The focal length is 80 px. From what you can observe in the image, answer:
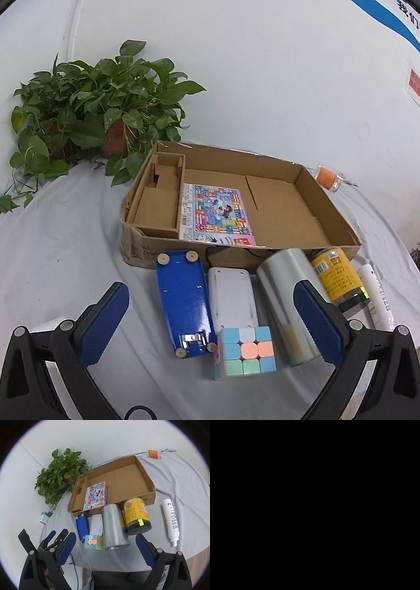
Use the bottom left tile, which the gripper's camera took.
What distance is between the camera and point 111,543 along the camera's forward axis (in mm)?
243

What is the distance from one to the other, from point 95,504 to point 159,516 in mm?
312

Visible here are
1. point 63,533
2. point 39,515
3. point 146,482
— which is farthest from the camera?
point 39,515

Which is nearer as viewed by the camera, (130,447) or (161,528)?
(161,528)

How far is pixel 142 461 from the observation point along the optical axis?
0.457 metres

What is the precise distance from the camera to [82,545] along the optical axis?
375mm

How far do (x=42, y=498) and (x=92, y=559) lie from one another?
0.785 m

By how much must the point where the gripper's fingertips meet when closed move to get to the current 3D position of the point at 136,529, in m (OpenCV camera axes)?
(0.097, 0.027, 0.114)

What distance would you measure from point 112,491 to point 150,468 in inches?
11.71

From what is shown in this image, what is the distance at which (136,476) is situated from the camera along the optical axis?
1.367 feet

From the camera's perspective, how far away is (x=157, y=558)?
57 millimetres

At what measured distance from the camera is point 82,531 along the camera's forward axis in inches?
14.91

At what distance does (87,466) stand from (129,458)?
415mm

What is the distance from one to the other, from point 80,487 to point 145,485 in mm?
442

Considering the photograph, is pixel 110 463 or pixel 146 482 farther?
pixel 110 463

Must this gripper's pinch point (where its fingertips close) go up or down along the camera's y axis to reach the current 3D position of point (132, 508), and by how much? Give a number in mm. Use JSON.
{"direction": "up", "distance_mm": 43}

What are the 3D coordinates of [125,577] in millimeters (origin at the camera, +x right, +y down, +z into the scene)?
(119, 402, 351)

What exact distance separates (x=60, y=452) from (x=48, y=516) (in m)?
0.643

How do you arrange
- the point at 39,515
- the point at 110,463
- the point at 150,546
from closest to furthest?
the point at 150,546 → the point at 110,463 → the point at 39,515

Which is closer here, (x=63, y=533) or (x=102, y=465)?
(x=63, y=533)

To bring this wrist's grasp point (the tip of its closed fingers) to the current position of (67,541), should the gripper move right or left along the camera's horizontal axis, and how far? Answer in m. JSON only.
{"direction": "left", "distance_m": 0.046}

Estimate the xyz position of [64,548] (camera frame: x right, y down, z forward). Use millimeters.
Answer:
(-44, 41, 70)

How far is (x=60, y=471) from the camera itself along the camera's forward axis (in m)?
0.516

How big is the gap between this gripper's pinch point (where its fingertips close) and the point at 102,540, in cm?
22.0

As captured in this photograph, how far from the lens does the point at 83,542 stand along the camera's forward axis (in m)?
0.361

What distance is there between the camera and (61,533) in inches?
8.18

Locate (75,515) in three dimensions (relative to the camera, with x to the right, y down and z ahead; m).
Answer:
(-0.167, 0.027, 0.420)
